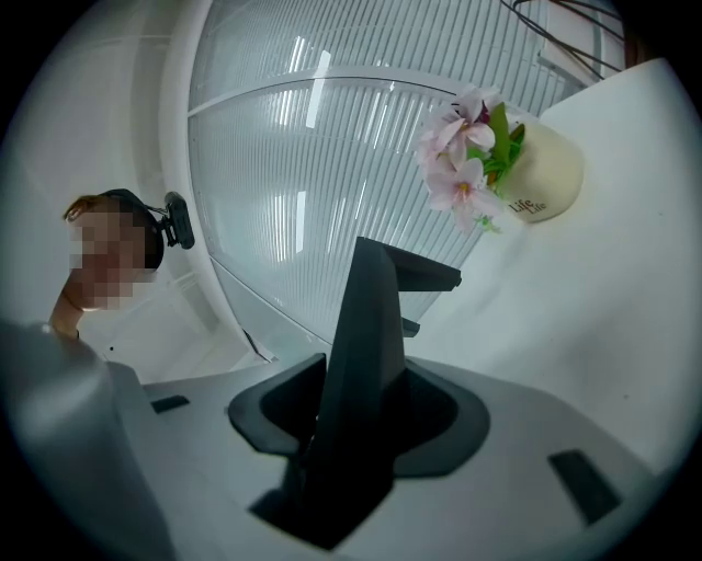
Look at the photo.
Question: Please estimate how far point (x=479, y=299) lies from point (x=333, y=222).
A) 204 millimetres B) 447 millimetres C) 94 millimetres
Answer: B

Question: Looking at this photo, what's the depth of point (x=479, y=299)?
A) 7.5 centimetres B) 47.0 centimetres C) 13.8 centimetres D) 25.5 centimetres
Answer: D

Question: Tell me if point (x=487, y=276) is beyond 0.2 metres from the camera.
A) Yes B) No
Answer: A

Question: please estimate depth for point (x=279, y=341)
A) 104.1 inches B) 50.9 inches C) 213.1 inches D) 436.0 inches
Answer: B

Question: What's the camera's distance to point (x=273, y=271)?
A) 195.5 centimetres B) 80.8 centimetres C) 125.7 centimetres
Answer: B

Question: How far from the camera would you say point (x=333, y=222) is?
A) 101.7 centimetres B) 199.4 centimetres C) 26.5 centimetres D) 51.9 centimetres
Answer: D

